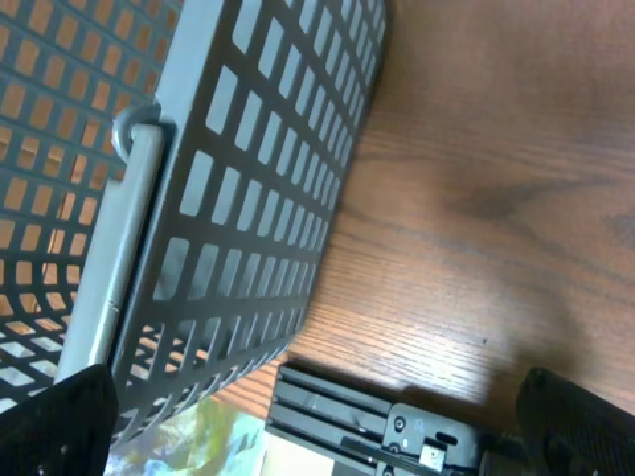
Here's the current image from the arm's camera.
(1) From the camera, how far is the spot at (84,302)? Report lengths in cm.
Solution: 13 cm
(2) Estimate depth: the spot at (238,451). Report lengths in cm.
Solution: 39 cm
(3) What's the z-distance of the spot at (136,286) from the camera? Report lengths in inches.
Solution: 5 in
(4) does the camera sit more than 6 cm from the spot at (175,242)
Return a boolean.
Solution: true
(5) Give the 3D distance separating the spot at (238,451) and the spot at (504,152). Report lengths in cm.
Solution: 35 cm
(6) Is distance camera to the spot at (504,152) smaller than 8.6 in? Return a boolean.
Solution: false
